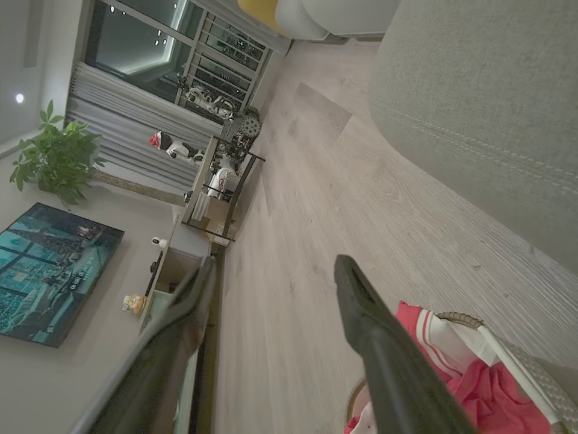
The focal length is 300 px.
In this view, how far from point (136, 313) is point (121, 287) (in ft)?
0.917

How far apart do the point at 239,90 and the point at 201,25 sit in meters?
0.821

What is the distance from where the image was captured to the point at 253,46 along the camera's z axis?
355.6 centimetres

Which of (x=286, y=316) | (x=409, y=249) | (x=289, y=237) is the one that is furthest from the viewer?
(x=289, y=237)

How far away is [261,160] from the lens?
266.2cm

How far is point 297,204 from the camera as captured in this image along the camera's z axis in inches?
58.79

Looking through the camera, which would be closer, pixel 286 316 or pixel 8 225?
pixel 286 316

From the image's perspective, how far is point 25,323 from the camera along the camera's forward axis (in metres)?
1.704

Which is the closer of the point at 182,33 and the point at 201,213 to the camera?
the point at 201,213

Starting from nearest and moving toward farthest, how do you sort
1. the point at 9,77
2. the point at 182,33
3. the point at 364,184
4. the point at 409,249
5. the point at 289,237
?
the point at 409,249, the point at 364,184, the point at 289,237, the point at 9,77, the point at 182,33

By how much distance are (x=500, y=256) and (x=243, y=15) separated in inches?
137.00

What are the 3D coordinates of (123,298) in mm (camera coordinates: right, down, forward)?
(-1228, 604, 2152)

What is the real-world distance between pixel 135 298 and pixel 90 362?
47.6 centimetres

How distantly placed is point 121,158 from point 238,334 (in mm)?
2958

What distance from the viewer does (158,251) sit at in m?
2.668

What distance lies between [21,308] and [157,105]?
2.570 m

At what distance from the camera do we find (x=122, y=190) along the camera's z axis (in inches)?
122.67

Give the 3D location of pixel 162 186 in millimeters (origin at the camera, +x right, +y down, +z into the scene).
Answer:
(-1505, -359, 3488)

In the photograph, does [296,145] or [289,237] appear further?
[296,145]

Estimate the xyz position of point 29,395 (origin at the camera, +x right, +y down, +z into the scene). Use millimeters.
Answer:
(-1375, 947, 1473)

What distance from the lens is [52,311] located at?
1.826 metres

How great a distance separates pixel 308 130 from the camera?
5.677 ft

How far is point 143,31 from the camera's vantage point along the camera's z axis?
11.074 feet
